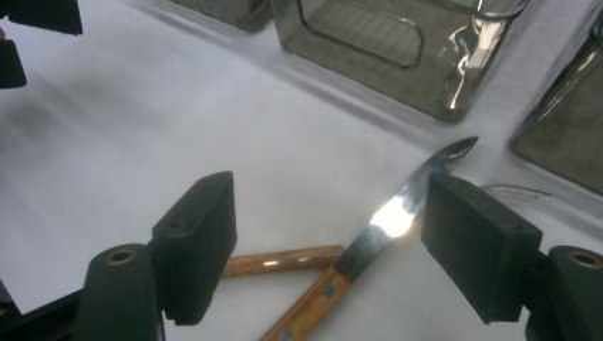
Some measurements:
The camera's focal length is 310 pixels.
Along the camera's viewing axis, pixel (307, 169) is 194 mm out.
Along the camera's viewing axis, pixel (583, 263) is 61 mm out.
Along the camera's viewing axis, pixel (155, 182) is 204 mm out.
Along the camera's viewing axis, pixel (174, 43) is 275 mm out.
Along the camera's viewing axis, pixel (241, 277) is 167 mm out.
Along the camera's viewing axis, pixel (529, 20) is 228 mm out.
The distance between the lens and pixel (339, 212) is 178 mm.
